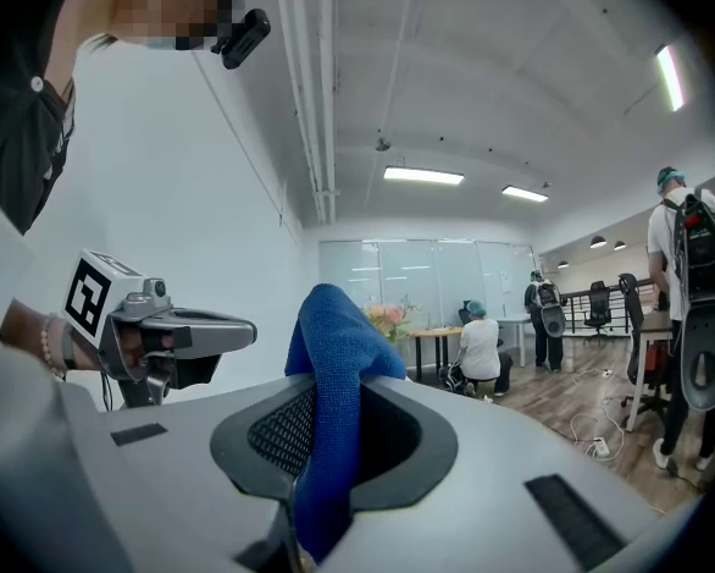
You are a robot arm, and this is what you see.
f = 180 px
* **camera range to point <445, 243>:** 342.3cm
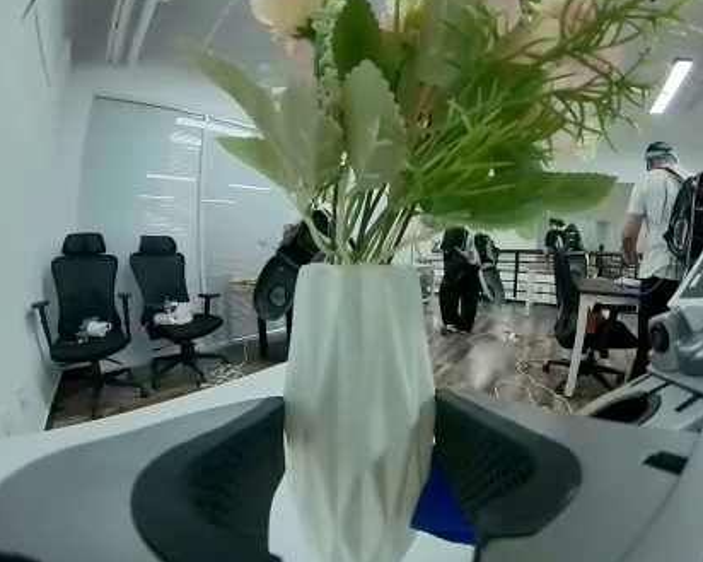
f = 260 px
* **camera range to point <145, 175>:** 181.2cm
